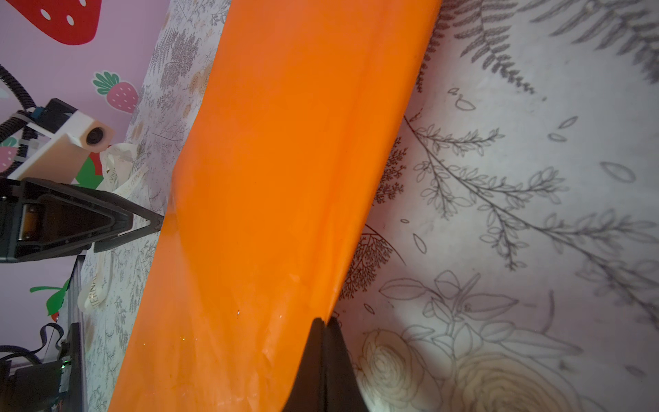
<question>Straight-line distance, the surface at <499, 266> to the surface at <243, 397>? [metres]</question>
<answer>0.149</answer>
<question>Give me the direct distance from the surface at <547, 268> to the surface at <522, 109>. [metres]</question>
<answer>0.055</answer>
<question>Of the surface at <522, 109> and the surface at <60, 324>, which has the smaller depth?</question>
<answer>surface at <522, 109></answer>
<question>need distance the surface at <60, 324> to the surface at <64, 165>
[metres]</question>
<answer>0.590</answer>
